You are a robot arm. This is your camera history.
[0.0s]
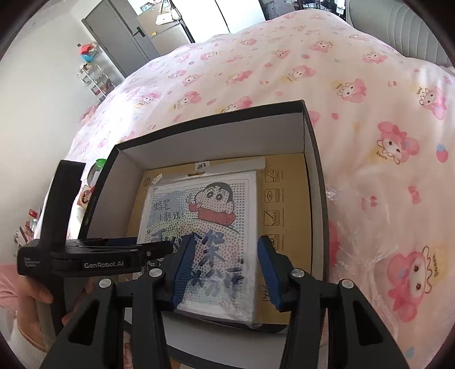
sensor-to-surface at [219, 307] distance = 14.3 centimetres
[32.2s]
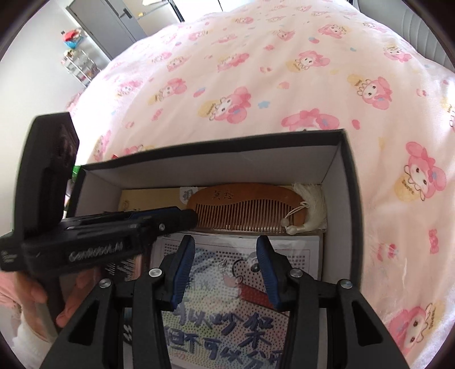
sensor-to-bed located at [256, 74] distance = 26.2 centimetres
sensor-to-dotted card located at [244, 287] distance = 13.4 centimetres
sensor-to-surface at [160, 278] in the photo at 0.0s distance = 7.2 centimetres
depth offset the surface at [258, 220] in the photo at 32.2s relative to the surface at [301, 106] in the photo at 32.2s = -5.1 centimetres
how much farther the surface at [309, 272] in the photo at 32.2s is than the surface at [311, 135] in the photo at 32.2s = 2.9 centimetres
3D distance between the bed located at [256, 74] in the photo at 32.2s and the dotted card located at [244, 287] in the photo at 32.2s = 32.7 centimetres
